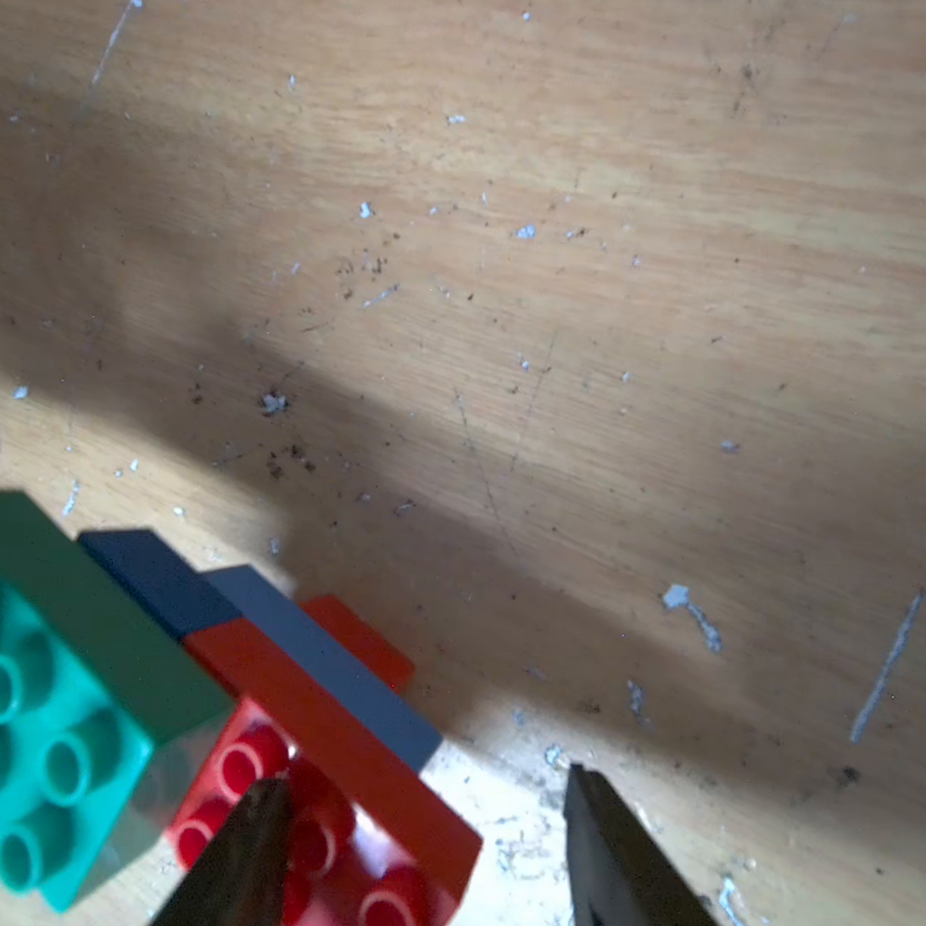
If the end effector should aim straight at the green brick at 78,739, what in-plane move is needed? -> left: 4.7 centimeters and up: 2.3 centimeters
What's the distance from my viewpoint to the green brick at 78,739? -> 7.9 centimeters
